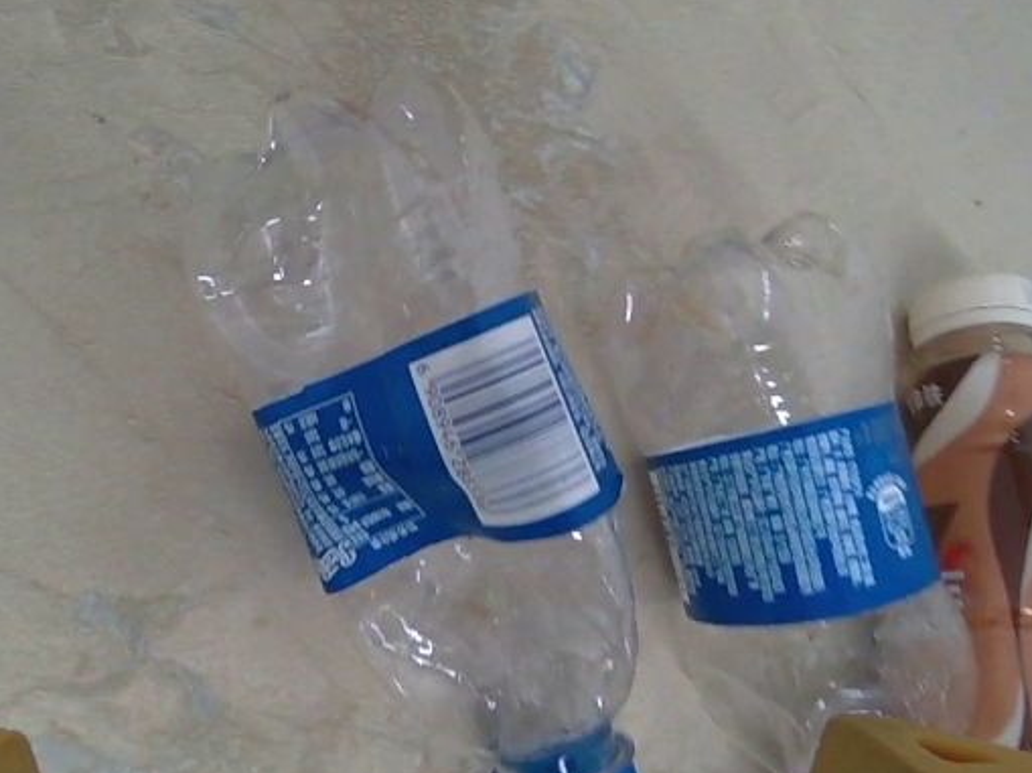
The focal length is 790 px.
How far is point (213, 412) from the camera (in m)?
0.176
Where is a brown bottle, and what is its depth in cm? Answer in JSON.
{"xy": [980, 398], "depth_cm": 21.7}
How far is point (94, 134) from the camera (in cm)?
17.2
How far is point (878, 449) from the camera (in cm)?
16.7
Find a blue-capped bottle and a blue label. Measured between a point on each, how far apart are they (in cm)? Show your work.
Blue-capped bottle: at (449, 473), depth ≈ 13.8 cm
Blue label: at (463, 433), depth ≈ 13.6 cm
Offset across the image ≈ 0.7 cm
Depth offset = 13.8 - 13.6 = 0.2 cm
Total distance = √(offset across the image² + depth offset²) = √(0.7² + 0.2²) = 0.7 cm
